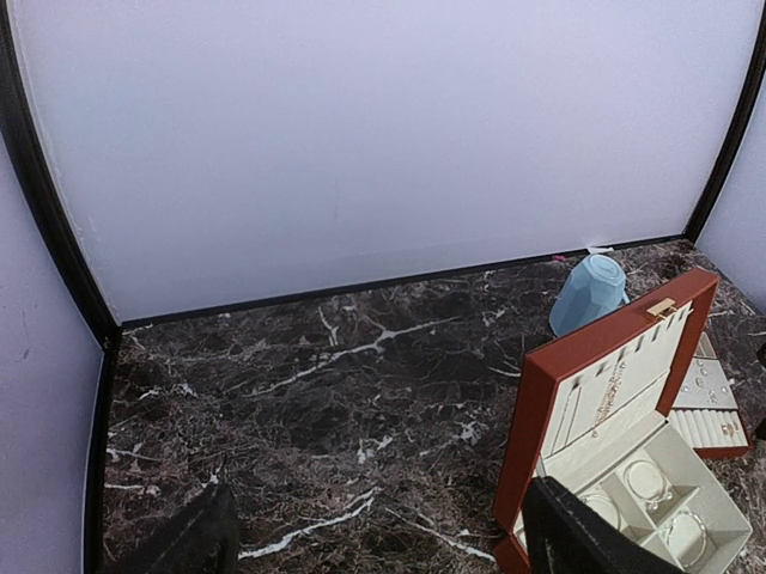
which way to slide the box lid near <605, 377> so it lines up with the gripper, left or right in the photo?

left

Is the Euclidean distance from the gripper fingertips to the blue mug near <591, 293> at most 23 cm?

No.

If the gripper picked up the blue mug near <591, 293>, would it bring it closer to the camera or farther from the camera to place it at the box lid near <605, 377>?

closer

